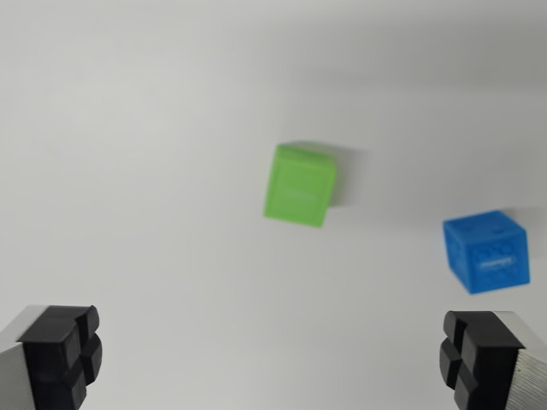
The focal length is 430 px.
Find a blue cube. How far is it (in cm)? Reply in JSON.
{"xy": [485, 251], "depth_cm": 38.3}
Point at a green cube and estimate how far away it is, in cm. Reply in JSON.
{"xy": [299, 186], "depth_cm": 37.1}
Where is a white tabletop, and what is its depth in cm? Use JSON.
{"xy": [154, 171], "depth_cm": 42.5}
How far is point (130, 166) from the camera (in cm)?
42.5
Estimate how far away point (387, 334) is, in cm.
47.5
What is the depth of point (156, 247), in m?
0.451
